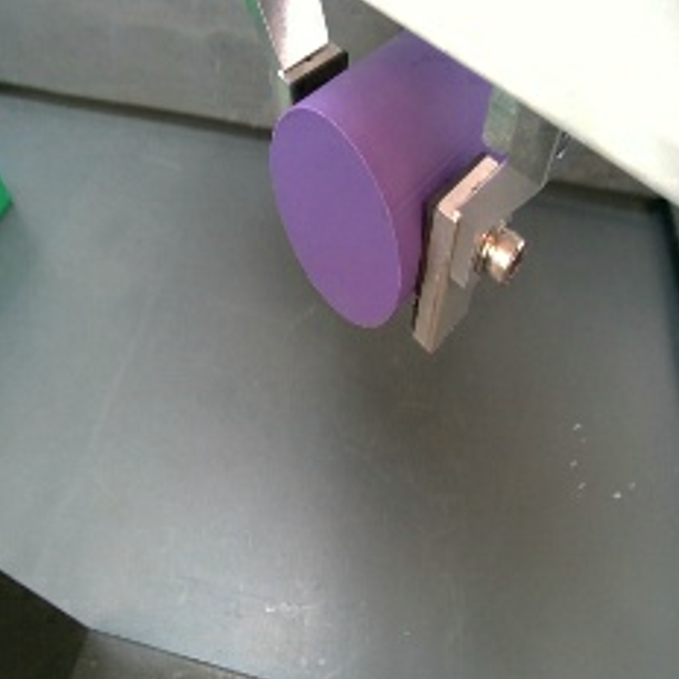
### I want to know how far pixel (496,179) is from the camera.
It's 10.4 cm away.

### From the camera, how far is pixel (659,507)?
It's 17.0 cm away.

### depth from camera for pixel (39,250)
23.3 cm from the camera.

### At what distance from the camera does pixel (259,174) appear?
Its depth is about 26.0 cm.

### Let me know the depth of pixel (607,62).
Looks like 6.4 cm.

